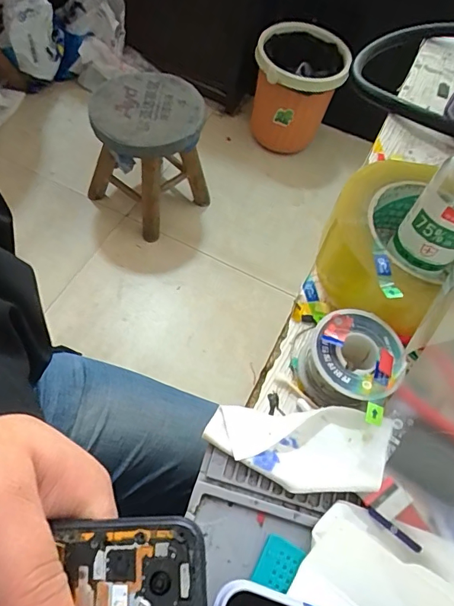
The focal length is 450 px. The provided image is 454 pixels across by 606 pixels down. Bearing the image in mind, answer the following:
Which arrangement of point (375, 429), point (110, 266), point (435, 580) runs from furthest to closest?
point (110, 266) > point (375, 429) > point (435, 580)

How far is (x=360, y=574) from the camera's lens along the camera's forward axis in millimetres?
205

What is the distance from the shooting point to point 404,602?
20.2 cm

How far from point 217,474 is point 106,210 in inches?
43.22

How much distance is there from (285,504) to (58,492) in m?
0.115

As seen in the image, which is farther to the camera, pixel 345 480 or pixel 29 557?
pixel 345 480

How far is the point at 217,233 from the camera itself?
1268 mm

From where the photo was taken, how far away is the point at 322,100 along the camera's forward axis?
1.377 meters

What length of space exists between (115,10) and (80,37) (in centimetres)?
17.0

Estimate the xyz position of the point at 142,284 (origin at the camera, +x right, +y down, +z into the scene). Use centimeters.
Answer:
(-21.5, -4.6, 113.2)

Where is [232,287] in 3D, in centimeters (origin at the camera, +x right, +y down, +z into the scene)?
(1.4, -4.1, 119.6)

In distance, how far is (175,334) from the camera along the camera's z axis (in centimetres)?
108.5

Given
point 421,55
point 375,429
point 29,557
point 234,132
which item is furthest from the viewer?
point 234,132

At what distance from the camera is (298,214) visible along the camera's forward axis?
53.13 inches

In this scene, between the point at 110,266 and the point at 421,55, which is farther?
the point at 110,266

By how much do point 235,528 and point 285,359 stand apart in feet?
0.328

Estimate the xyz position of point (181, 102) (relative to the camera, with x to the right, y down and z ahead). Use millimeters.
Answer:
(-106, -460, 1025)

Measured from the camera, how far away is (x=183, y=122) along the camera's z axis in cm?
100.0

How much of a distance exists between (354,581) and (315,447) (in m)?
0.062

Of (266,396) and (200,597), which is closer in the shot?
(200,597)

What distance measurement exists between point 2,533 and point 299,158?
5.109 feet

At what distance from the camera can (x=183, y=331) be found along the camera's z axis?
109.6 centimetres

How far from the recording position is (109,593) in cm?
15.4
